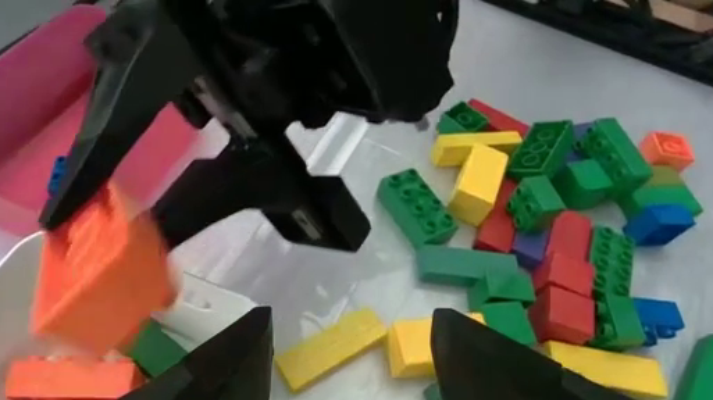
To make the blue brick seen at column 660, row 222's bounding box enclose the studded green brick seen at column 539, row 154 as well, do you extend it on the right or left side? Answer: left
If a zoomed-in crop is centered on the studded green brick seen at column 539, row 154 and I want it on the green block seen at column 413, row 206 instead, which way do I slide the crop, right or left? Answer: left
